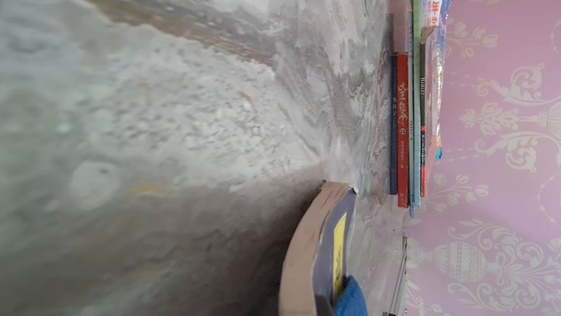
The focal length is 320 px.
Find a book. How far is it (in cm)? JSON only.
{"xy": [402, 66], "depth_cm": 42.0}
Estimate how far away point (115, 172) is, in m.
0.075
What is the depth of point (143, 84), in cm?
8.0
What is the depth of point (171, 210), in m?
0.091
